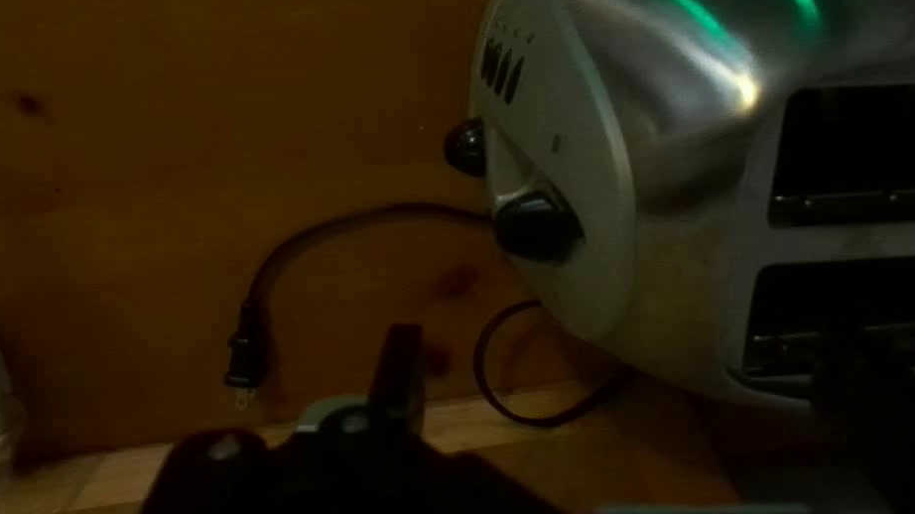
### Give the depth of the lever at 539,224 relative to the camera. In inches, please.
Looks like 8.4 inches.

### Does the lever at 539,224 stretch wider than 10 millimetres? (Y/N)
Y

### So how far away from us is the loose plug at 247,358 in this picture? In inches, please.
Depth: 15.2 inches.

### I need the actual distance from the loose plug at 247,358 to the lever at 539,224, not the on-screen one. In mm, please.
Best guess: 232 millimetres.

